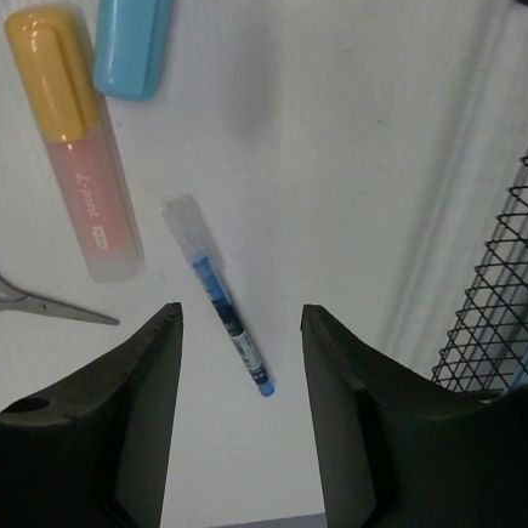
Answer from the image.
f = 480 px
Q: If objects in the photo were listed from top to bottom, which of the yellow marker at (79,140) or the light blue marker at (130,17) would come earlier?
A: The light blue marker
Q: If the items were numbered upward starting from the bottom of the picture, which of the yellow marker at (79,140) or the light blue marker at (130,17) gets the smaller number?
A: The yellow marker
